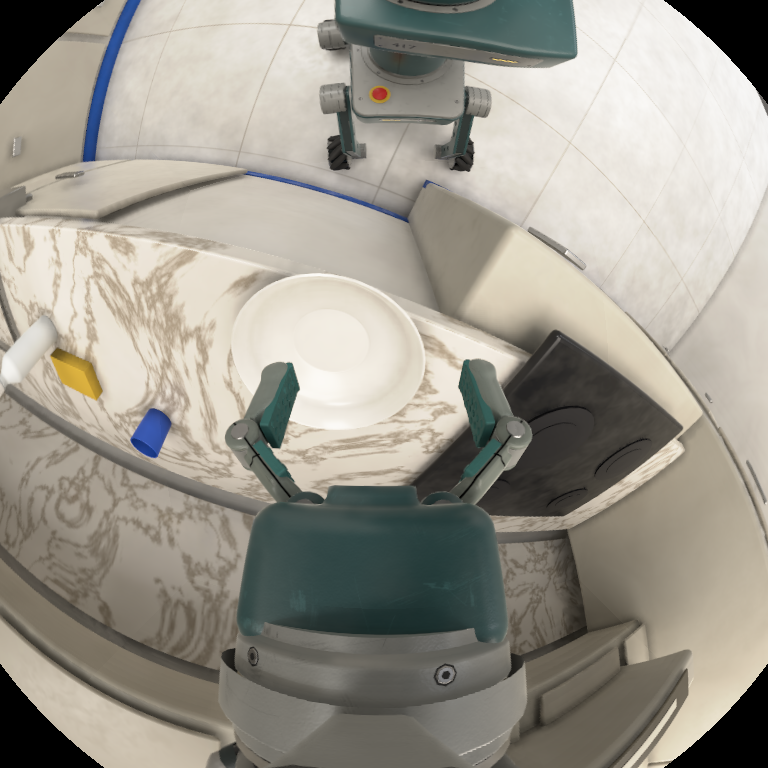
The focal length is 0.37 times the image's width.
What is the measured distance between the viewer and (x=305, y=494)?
0.072 meters

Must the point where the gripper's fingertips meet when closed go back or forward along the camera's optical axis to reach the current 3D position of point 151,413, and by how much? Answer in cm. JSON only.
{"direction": "forward", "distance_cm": 31.7}

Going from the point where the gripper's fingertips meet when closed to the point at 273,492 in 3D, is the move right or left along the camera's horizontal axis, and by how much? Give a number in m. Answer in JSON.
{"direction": "left", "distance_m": 0.030}

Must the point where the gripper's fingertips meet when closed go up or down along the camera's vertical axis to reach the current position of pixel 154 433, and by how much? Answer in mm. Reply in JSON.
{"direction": "down", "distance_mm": 100}

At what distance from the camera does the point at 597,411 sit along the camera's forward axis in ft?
1.354

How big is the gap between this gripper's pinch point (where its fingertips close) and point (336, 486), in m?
0.063

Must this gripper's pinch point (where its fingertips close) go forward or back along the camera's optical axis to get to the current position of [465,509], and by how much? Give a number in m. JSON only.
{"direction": "back", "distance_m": 0.063}

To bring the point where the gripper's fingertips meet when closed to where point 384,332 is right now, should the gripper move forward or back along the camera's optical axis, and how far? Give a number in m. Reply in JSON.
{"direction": "forward", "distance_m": 0.205}

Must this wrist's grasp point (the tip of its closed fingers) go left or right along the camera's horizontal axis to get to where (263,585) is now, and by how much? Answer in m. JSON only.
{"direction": "left", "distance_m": 0.021}

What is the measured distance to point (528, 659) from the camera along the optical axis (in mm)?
726

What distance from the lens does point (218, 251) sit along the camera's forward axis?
26.7 cm

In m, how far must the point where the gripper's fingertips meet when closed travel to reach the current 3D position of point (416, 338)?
0.172

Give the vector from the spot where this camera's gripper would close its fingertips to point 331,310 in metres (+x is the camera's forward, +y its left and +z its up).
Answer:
(0.192, 0.057, 0.078)

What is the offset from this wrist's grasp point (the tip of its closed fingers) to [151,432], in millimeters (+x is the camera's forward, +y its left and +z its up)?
(295, 442, -97)

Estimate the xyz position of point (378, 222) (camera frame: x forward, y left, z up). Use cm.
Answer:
(76.5, 1.6, 48.4)

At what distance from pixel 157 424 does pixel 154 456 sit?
0.070 meters

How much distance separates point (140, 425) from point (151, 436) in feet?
0.122

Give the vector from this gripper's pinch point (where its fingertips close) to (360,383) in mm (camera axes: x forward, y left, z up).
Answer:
(260, 29, -4)

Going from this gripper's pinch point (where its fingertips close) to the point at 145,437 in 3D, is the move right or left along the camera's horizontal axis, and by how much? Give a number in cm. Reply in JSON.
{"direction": "left", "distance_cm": 44.5}

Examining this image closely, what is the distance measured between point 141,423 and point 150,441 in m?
0.047
